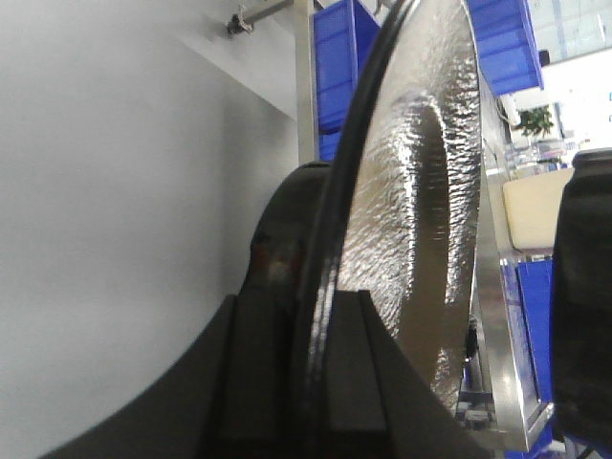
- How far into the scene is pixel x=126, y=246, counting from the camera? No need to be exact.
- 130 centimetres
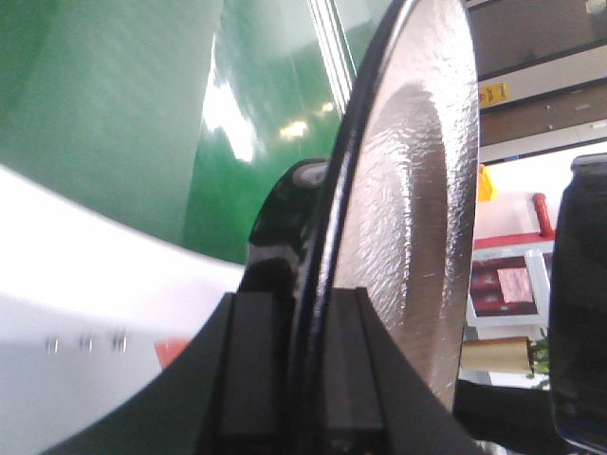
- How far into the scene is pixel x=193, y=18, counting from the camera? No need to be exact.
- 53 centimetres
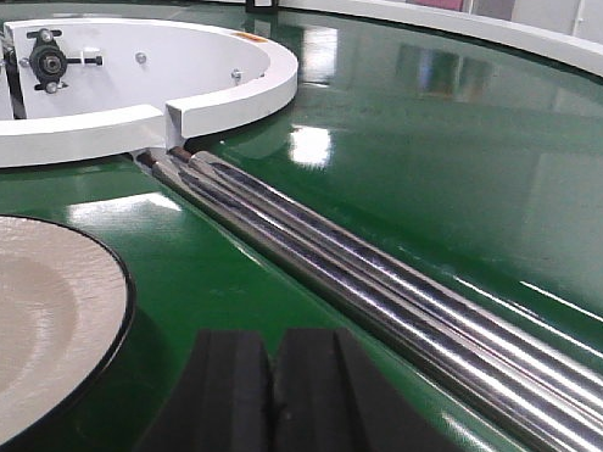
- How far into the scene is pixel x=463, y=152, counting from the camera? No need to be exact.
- 67 centimetres
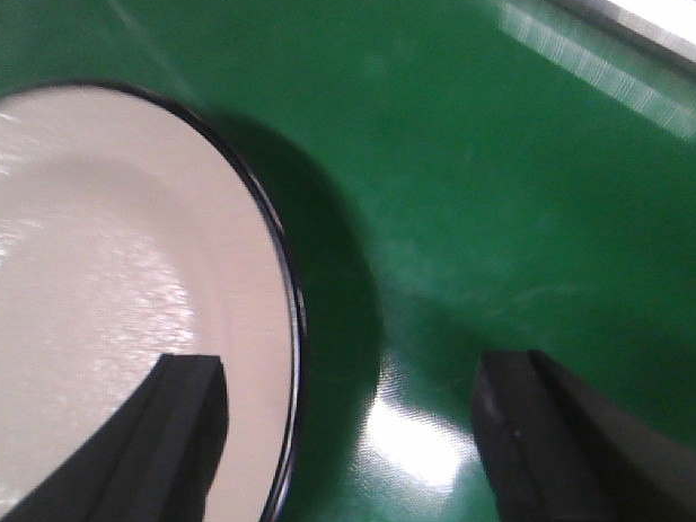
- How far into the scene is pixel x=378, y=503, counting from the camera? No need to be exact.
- 22 centimetres
